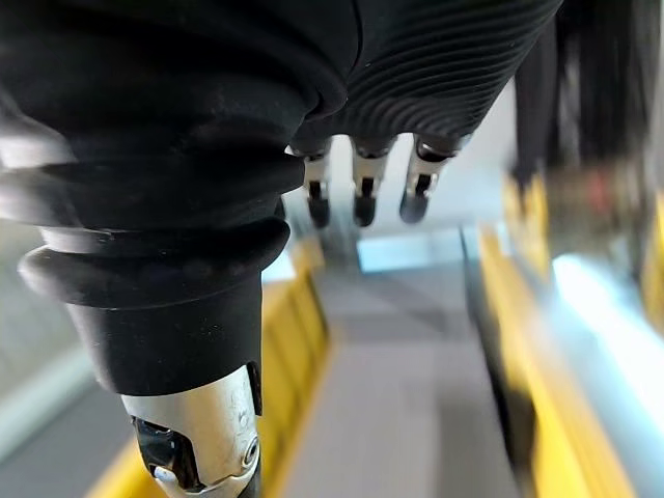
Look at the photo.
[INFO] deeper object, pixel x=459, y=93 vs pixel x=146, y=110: pixel x=459, y=93
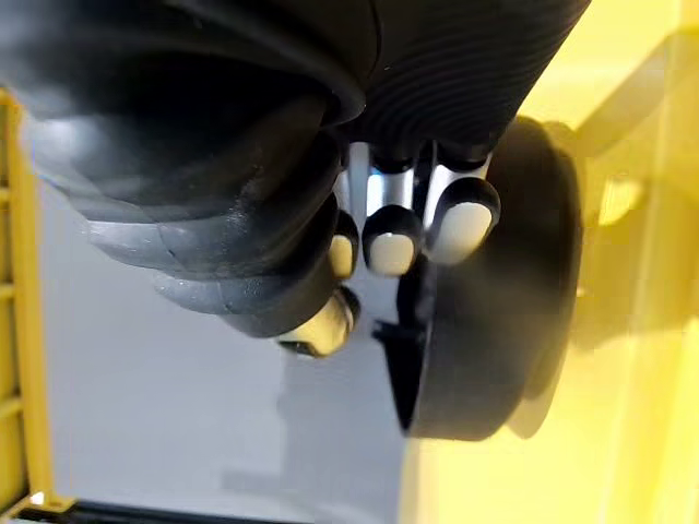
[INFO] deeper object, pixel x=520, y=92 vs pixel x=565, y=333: pixel x=565, y=333
